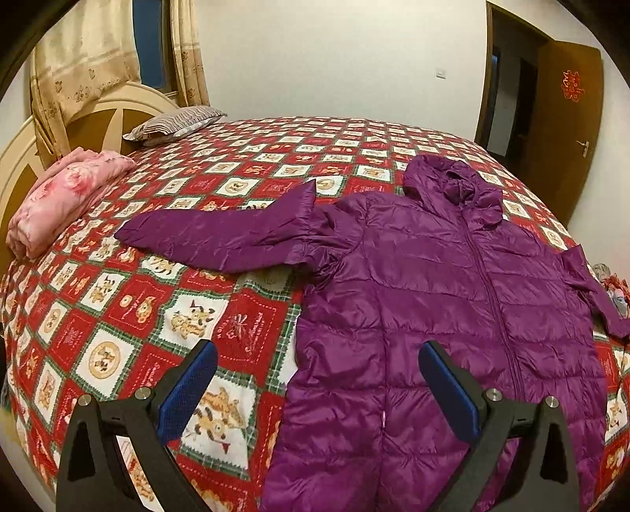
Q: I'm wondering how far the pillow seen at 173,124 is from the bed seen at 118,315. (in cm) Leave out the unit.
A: 128.8
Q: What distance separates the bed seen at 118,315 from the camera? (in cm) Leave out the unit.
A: 25.7
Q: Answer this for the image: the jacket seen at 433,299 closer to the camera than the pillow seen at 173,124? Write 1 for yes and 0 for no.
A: 1
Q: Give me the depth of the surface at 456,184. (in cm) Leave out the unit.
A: 45.6
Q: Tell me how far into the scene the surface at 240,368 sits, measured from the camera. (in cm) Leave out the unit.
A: 22.2
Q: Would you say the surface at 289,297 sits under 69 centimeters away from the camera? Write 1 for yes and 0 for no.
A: 1
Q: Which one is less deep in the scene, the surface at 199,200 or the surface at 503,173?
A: surface at 199,200
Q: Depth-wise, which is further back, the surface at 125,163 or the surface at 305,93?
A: surface at 305,93
